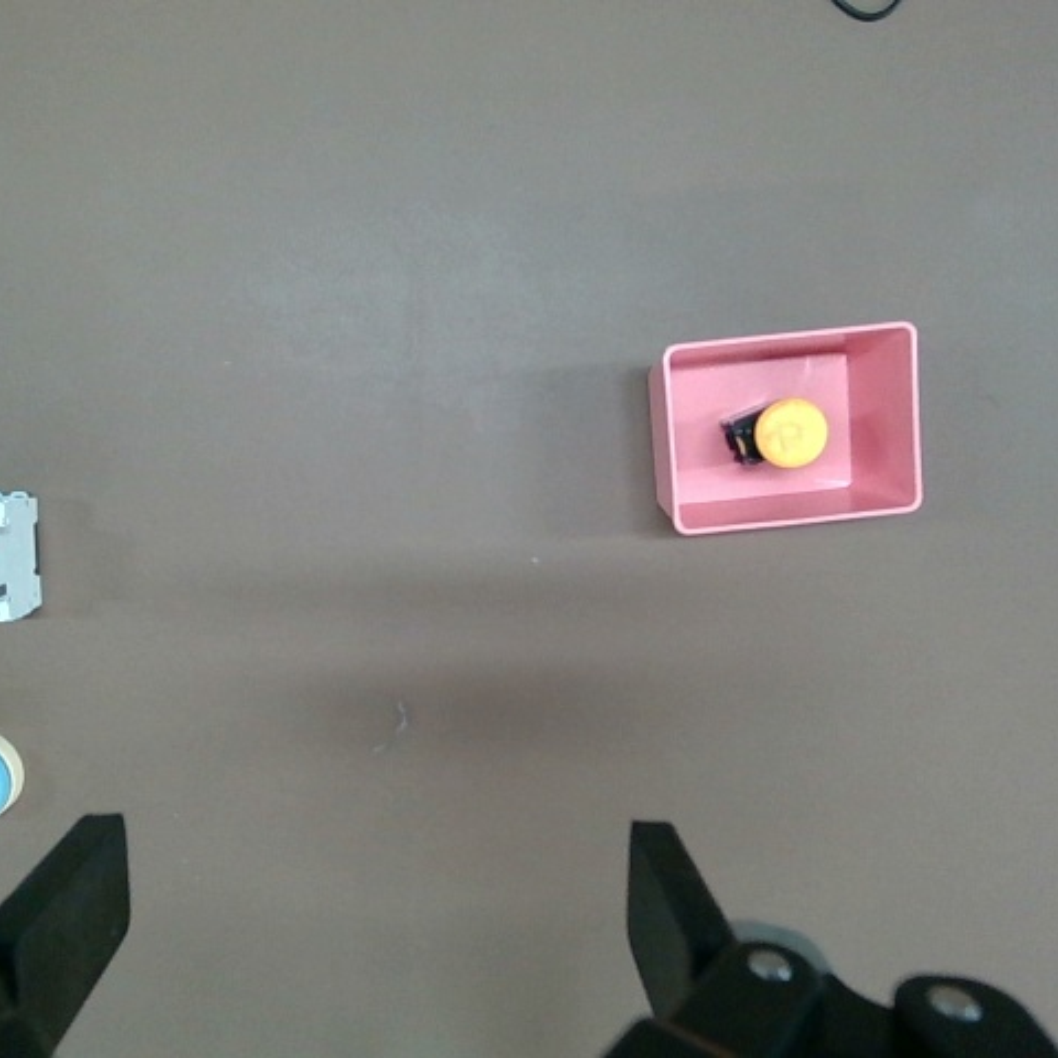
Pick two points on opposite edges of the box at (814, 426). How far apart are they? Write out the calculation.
Real span: about 14.5 cm
Endpoints: (666, 441), (918, 416)
Span in pixels = sqrt((918 - 666)^2 + (441 - 416)^2) = 253 px
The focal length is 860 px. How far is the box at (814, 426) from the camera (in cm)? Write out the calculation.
Depth = focal length * real span / span in pixels = 860 * 14.5 / 253 = 49.3 cm
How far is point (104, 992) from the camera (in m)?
0.609
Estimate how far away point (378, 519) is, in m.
0.562
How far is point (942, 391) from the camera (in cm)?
55.0
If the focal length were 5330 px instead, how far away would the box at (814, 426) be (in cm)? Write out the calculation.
Depth = focal length * real span / span in pixels = 5330 * 14.5 / 253 = 305.5 cm
